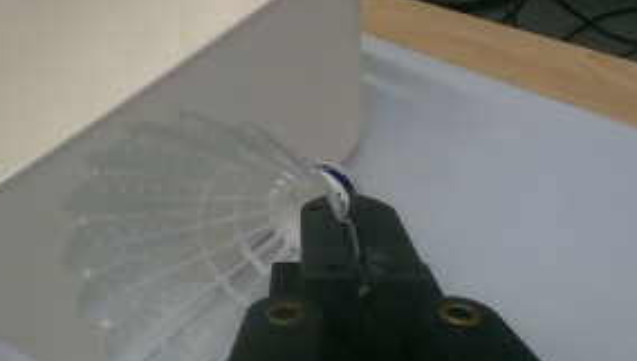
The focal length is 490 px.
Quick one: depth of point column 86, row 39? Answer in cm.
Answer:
33.3 cm
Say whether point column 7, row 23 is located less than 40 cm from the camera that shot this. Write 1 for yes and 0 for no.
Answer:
1
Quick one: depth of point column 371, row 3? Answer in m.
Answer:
0.512 m
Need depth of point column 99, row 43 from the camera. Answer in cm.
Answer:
34.2 cm
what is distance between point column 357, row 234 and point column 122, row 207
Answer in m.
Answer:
0.120 m
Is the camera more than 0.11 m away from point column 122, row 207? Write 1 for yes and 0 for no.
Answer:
1
